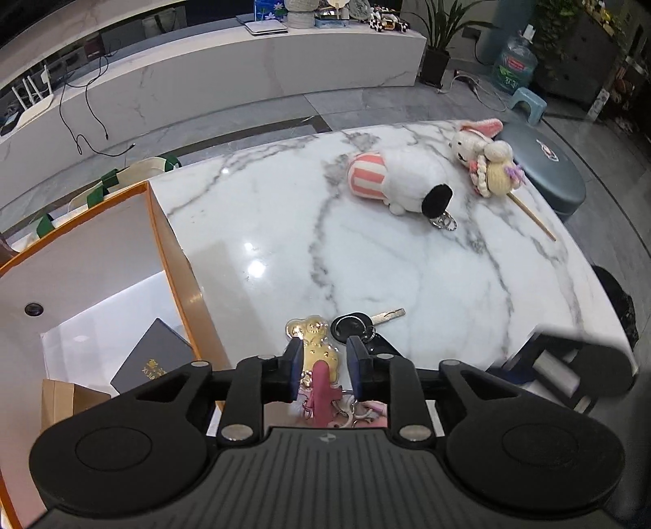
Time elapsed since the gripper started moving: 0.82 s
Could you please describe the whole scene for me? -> A black gripper reaches over a white marbled table that holds keys with charms and some plush toys. An open box with orange edges sits on the left with a dark flat item inside. Behind the table are a grey tiled floor, a marbled ledge, a potted plant and a large water bottle.
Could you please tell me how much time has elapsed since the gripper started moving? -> The elapsed time is 0.82 s.
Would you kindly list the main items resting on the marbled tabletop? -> Keys with charms, plush toys and an open box
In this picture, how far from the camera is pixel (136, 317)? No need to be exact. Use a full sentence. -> From where the picture was taken, pixel (136, 317) is about 0.25 meters away.
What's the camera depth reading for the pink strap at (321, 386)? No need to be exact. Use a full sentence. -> From the look of it, the pink strap at (321, 386) is 0.23 meters from the camera.
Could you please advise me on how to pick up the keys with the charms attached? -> Grip them gently by the solid key head so the dangling charms don't snag.
